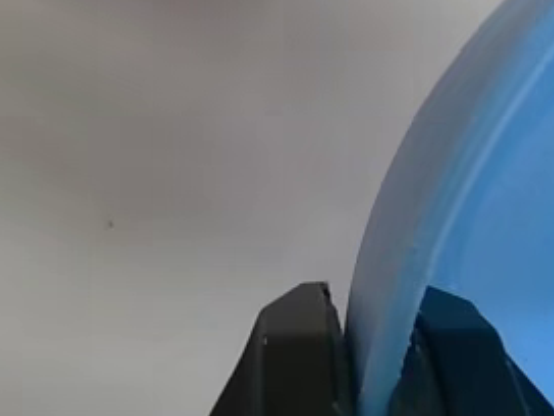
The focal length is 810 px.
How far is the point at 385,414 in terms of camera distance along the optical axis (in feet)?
0.228

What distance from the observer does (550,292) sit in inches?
4.80

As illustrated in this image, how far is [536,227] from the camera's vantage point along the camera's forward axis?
0.118 m

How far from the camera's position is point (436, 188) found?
66mm

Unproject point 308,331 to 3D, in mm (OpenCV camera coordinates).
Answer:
(3, 11, 73)

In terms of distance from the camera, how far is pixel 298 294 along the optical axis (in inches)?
3.10

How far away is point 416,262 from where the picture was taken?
0.067m

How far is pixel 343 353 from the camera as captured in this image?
7.2 cm

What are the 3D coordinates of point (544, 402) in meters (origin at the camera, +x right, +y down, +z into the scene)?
(0.024, 0.017, 0.070)

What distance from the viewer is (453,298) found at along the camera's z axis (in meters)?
0.081

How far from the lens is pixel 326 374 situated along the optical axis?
0.223ft
